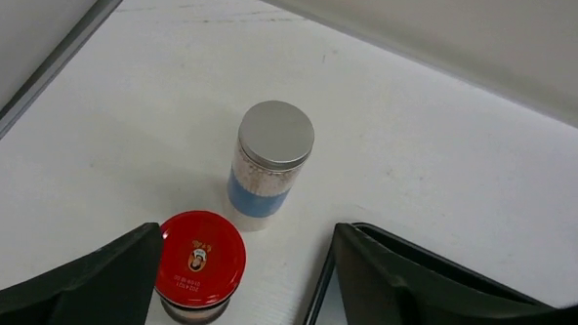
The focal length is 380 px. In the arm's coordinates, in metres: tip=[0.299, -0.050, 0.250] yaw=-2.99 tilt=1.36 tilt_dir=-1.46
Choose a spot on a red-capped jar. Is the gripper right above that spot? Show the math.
Red-capped jar: at (203, 255)
Where the gripper would land: (220, 293)
Gap right in the picture ~ -0.012 m
Gap up in the picture ~ 0.024 m
Picture right, in the arm's axes = (cos(yaw), sin(yaw)) = (cos(-2.99), sin(-2.99)) = (-0.989, -0.151)
Picture up, in the arm's axes = (-sin(yaw), cos(yaw)) = (0.151, -0.989)
Move = gap right * picture right + gap up * picture up = -0.012 * (-0.989, -0.151) + 0.024 * (0.151, -0.989) = (0.015, -0.022) m
Goal = tip + move = (0.299, -0.050) + (0.015, -0.022) = (0.314, -0.072) m
Length of the move = sqrt(0.015**2 + (-0.022)**2) = 0.027 m
Lined up (within 0.02 m)? 0.027 >= 0.02, so no
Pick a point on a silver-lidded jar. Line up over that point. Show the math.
Silver-lidded jar: at (275, 138)
Where the gripper would land: (220, 293)
Gap right in the picture ~ 0.035 m
Gap up in the picture ~ 0.113 m
Picture right, in the arm's axes = (cos(yaw), sin(yaw)) = (cos(-2.99), sin(-2.99)) = (-0.989, -0.151)
Picture up, in the arm's axes = (-sin(yaw), cos(yaw)) = (0.151, -0.989)
Move = gap right * picture right + gap up * picture up = 0.035 * (-0.989, -0.151) + 0.113 * (0.151, -0.989) = (-0.018, -0.117) m
Goal = tip + move = (0.299, -0.050) + (-0.018, -0.117) = (0.281, -0.167) m
Length of the move = sqrt((-0.018)**2 + (-0.117)**2) = 0.118 m
Lined up before moving (within 0.02 m)? 0.118 >= 0.02, so no
